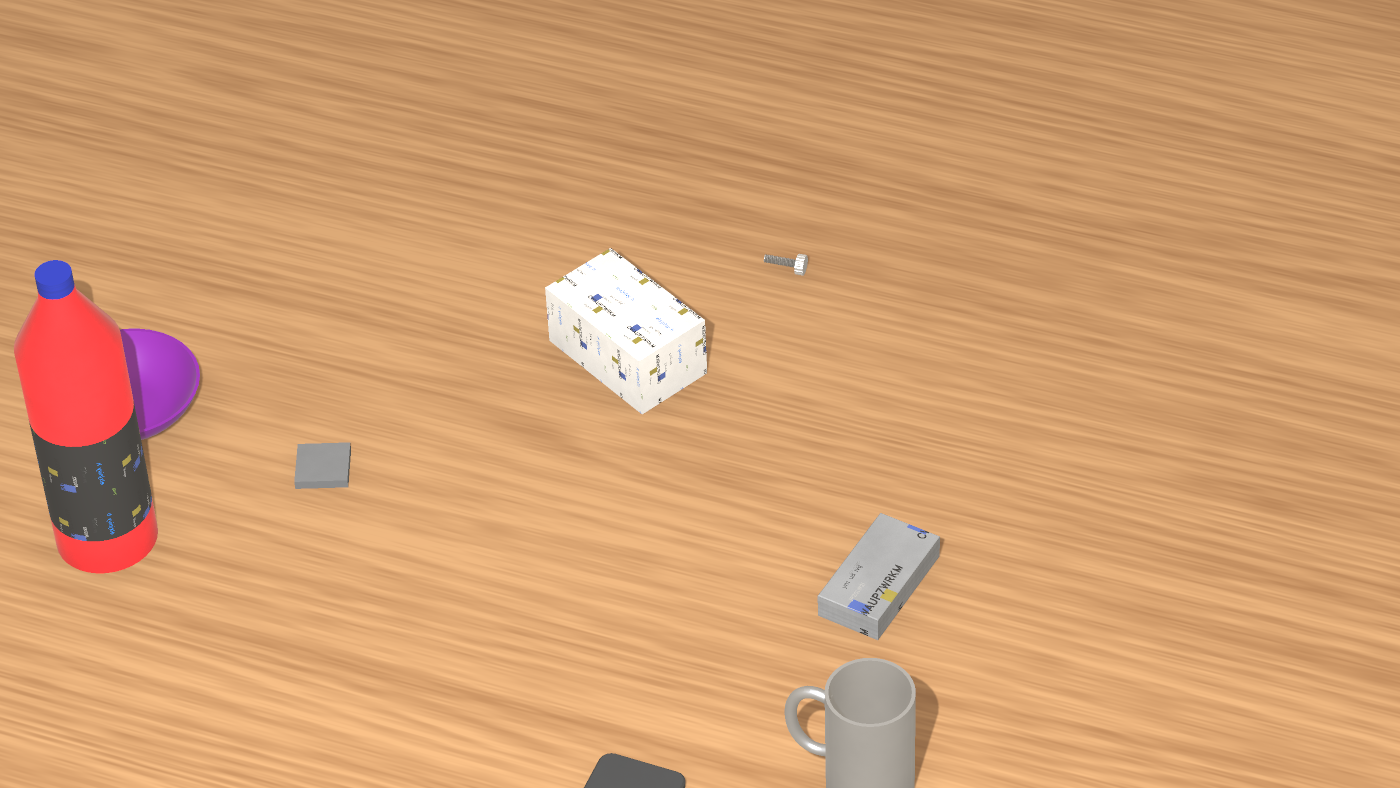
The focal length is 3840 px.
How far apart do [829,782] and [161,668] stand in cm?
57.6

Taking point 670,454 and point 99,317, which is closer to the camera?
point 99,317

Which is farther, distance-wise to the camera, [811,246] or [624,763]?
[811,246]

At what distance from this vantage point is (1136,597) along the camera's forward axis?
3.235 metres

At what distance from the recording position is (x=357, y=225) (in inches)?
141.67

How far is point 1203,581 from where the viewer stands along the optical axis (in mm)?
3246

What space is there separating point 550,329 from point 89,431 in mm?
478

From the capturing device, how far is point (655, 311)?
3404 millimetres

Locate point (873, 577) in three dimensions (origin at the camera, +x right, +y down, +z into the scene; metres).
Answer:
(0.146, 0.154, 3.225)

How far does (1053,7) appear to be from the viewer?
3793mm

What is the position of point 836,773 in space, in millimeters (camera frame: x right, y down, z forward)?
(108, 302, 3055)

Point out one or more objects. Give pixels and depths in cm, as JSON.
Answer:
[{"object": "tile", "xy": [322, 465], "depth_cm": 336.4}, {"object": "bottle", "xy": [84, 427], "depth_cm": 317.0}]

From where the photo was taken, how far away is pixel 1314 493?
10.873ft

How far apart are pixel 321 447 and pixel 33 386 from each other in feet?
1.051

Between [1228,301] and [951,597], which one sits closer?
[951,597]

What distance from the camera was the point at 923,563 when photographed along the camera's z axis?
324.4 centimetres

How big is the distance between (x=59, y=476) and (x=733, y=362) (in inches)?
24.45

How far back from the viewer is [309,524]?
10.913 feet
